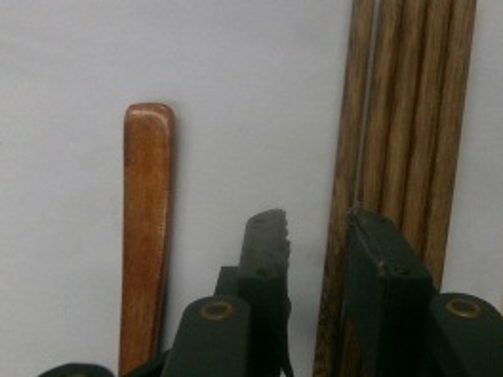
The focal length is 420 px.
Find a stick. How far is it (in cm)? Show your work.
Location: (151, 117)
Edge pixels: (123, 238), (165, 239)
Apparent size = √((165 - 123)² + (239 - 238)²) = 42 px
Actual size ≈ 1.3 cm
Distance from the camera = focal length · actual size / apparent size = 420 · 1.3 / 42 = 13.0 cm
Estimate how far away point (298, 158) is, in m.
0.131
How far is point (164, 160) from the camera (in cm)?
12.7
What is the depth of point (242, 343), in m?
0.061
